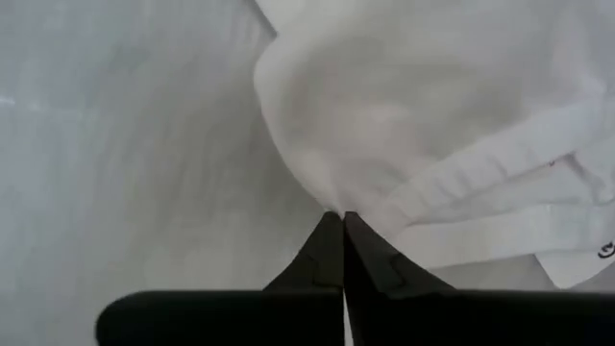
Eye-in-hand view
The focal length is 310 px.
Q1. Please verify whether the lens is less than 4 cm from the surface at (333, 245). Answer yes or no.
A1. No

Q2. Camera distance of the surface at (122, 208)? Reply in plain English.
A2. The camera depth at the surface at (122, 208) is 12.7 cm.

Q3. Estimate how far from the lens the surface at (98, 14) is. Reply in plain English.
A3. The surface at (98, 14) lies at roughly 11.8 cm from the camera.

